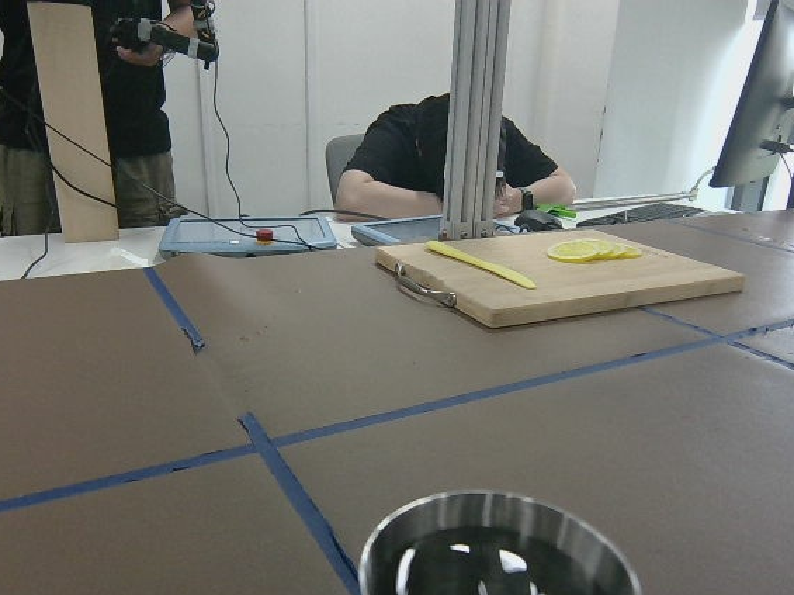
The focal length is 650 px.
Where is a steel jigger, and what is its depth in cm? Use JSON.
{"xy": [499, 592], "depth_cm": 26.8}
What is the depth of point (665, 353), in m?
0.527
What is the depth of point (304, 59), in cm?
255.6
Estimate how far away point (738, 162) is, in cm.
124.2
